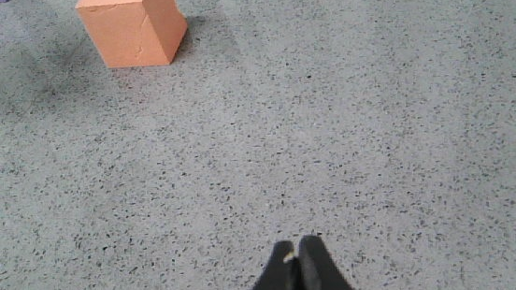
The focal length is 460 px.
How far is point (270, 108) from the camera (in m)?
0.348
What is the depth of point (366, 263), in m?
0.250
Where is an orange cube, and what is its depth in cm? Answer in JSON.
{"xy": [136, 25], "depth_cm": 38.2}
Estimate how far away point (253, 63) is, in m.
0.391
